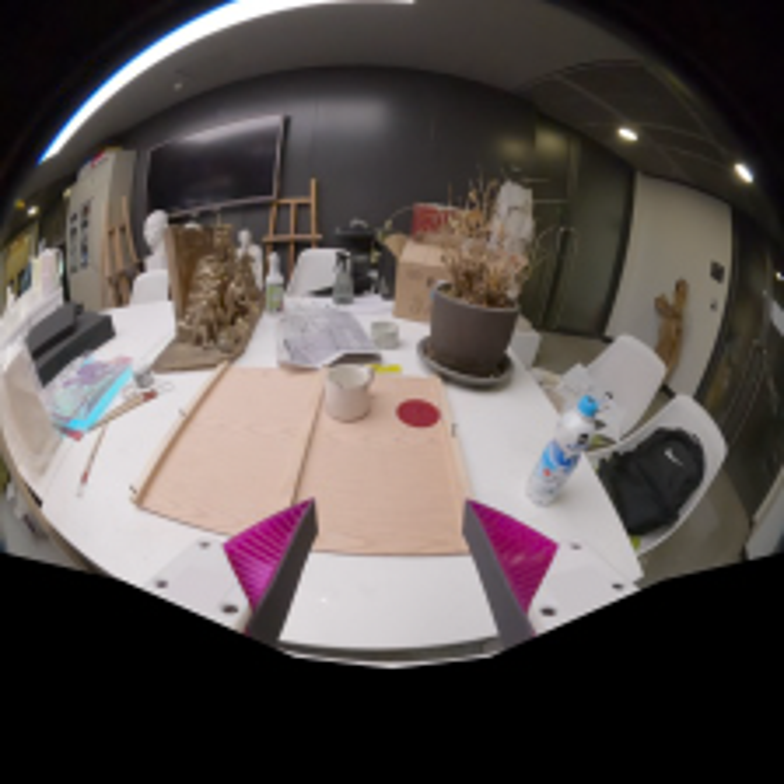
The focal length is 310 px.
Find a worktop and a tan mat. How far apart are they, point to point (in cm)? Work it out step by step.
Worktop: at (386, 603), depth ≈ 31.2 cm
Tan mat: at (316, 456), depth ≈ 51.1 cm
Offset in the image plane ≈ 19.5 cm
Depth offset = 51.1 - 31.2 = 19.9 cm
Total distance = sqrt(offset in the image plane^2 + depth offset^2) = sqrt(19.5^2 + 19.9^2) = 27.9 cm
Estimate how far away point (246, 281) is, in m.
0.931
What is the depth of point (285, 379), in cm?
69.7
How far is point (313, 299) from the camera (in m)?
1.177
